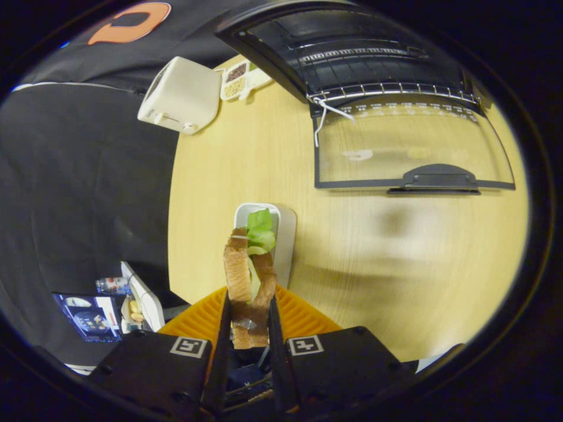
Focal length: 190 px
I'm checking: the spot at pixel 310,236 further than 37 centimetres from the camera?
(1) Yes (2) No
2
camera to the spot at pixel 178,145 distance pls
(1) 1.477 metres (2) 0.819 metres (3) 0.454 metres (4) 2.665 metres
3
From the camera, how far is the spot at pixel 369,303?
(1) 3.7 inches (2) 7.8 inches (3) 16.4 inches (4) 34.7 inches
2
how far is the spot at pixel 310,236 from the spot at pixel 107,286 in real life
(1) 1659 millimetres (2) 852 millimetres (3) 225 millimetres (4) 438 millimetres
2
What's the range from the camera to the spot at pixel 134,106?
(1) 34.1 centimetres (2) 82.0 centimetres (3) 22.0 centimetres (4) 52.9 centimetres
4
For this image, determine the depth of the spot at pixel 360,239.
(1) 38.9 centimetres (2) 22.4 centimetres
2
